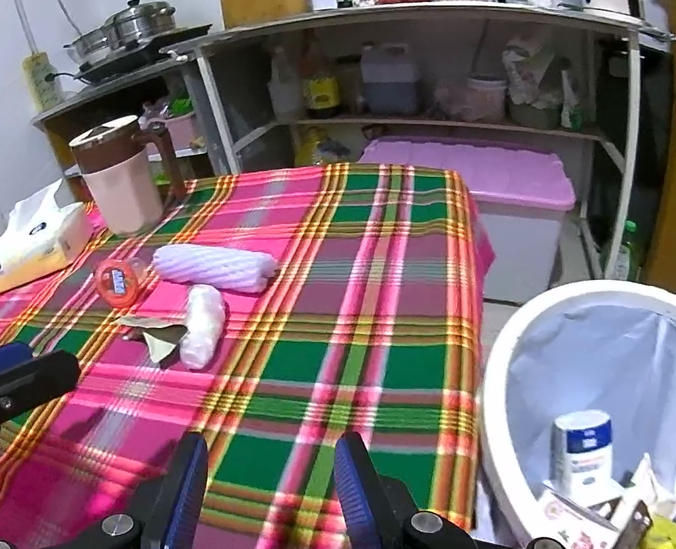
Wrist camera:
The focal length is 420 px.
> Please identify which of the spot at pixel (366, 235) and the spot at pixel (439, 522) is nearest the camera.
The spot at pixel (439, 522).
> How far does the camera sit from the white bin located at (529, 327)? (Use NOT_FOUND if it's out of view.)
25.6 centimetres.
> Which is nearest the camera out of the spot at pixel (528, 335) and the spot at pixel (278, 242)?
The spot at pixel (528, 335).
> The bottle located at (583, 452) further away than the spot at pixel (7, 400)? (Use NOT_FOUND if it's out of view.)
Yes.
